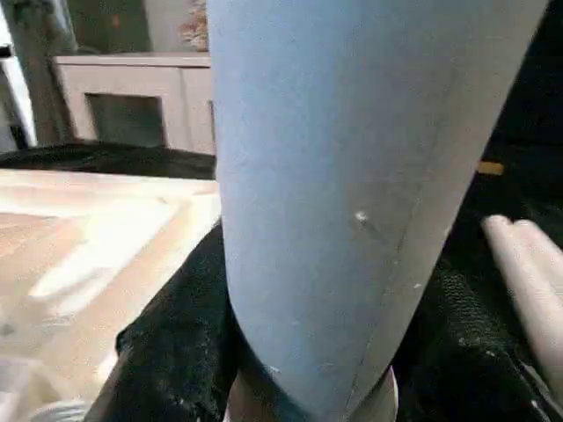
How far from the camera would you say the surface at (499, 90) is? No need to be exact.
4 centimeters
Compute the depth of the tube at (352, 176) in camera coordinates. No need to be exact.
5 centimeters
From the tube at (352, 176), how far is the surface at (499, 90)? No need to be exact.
2 centimeters
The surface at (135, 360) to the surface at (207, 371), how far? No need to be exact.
1 centimeter
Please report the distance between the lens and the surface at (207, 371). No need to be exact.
6 centimeters
